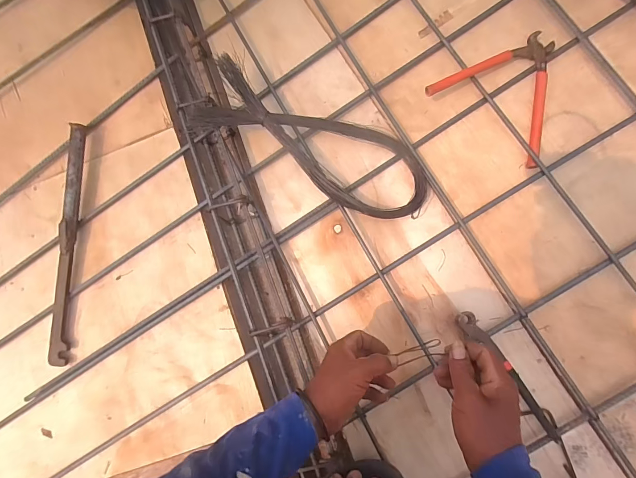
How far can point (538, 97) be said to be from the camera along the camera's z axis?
551 mm

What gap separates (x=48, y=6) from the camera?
0.676m

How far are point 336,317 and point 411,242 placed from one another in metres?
0.177

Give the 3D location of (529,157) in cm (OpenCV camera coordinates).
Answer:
(34.0, -13.0, 54.5)

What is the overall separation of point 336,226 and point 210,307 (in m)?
0.258

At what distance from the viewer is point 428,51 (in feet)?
1.922

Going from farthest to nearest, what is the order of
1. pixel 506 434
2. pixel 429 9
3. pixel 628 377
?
pixel 429 9 > pixel 628 377 > pixel 506 434

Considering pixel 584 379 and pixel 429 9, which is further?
pixel 429 9

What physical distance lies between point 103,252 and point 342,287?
437 mm

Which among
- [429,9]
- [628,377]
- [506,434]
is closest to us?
[506,434]

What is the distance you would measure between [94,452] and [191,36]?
0.771 meters

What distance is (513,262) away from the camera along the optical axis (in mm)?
544

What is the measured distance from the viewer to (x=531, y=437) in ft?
1.694

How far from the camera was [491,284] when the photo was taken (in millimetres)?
545

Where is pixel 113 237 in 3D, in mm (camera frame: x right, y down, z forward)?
(-372, -3, 618)

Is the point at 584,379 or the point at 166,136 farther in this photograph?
the point at 166,136

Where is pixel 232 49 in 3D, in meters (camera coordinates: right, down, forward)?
(-0.154, -0.338, 0.607)

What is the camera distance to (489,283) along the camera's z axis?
545 mm

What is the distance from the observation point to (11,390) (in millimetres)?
601

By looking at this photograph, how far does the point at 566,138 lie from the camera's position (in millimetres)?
545

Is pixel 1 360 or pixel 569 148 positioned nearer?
pixel 569 148

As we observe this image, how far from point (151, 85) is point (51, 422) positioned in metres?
0.628

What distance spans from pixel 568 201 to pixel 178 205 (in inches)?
25.58
